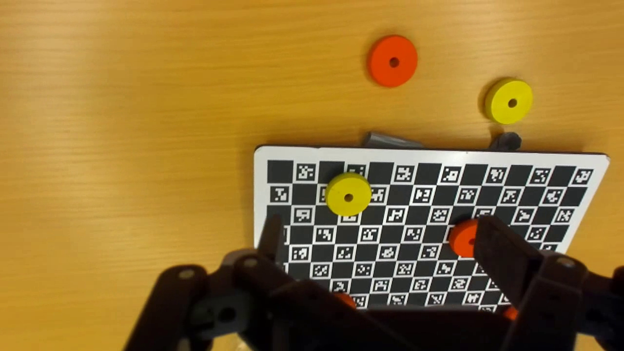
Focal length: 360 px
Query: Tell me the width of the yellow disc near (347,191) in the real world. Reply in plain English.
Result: Just about 0.037m.
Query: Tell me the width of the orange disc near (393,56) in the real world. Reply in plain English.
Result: Just about 0.037m.
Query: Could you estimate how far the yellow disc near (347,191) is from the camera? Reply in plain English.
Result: Looks like 0.281m.
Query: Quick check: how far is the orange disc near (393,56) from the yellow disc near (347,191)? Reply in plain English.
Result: Close to 0.106m.
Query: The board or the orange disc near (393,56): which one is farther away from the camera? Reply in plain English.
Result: The more distant is the board.
